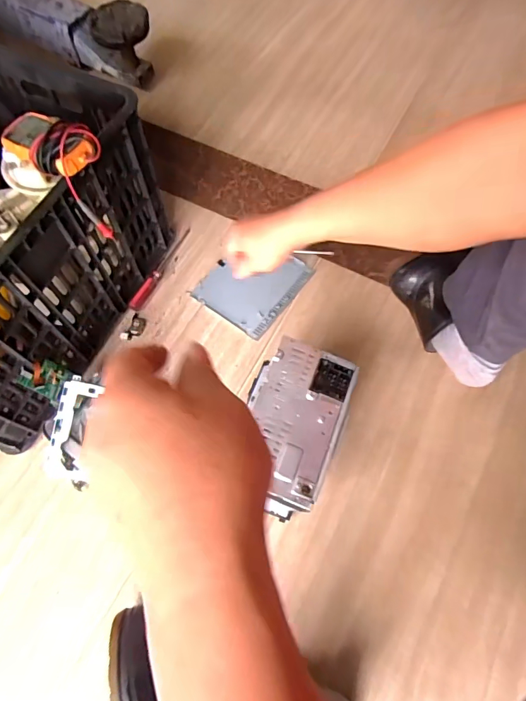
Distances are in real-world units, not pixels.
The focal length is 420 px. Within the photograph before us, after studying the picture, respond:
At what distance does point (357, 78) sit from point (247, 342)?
2.592ft

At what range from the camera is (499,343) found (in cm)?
57.5

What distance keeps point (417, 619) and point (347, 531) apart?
0.143 meters

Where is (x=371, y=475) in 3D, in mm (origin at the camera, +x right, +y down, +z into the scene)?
(166, 192, 642)

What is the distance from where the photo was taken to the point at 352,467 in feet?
2.126

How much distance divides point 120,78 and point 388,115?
0.615 m

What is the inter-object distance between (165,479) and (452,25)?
1400 mm

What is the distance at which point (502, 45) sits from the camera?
3.564ft

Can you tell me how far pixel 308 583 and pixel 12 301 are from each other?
0.543 metres

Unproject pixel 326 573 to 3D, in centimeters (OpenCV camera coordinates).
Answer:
(9.0, 31.7, 59.3)

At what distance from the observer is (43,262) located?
53.7 cm

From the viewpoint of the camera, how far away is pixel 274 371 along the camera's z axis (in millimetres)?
496

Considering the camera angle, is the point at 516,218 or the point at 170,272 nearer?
the point at 516,218

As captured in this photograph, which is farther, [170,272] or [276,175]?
[276,175]

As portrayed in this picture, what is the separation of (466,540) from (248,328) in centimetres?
46.8

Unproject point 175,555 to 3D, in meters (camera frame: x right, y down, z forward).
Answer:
(-0.028, 0.066, 0.133)

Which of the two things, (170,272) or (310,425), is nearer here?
(310,425)

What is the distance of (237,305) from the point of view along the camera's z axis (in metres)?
0.759

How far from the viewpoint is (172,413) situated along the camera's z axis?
0.535ft

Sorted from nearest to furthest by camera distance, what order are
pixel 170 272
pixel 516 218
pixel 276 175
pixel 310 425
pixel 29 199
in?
pixel 516 218
pixel 310 425
pixel 29 199
pixel 170 272
pixel 276 175

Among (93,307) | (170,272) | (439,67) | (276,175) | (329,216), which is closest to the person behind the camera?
(329,216)

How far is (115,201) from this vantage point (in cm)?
62.5

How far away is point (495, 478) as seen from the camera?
64.2 cm
